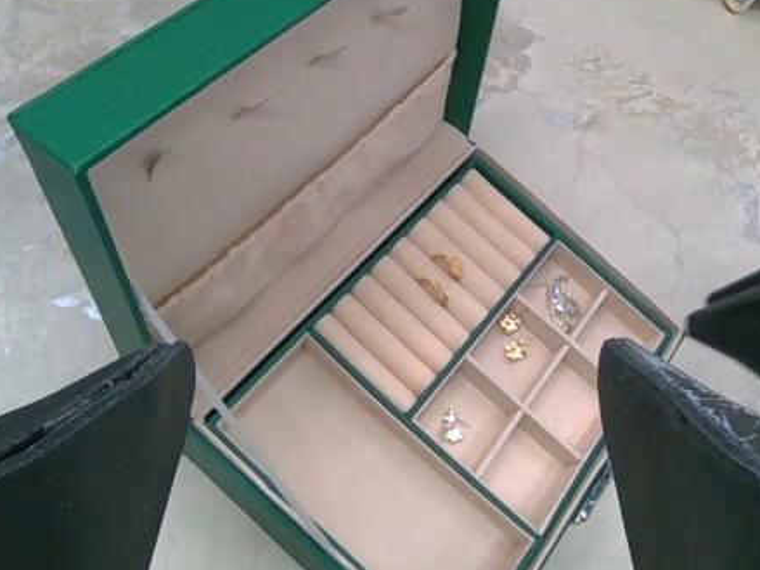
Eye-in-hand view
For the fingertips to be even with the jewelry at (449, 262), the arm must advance 177 millimetres.
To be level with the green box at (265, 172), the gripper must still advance 142 millimetres.
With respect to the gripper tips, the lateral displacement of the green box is 60 millimetres left.
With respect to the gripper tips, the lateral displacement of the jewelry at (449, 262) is 17 millimetres right.
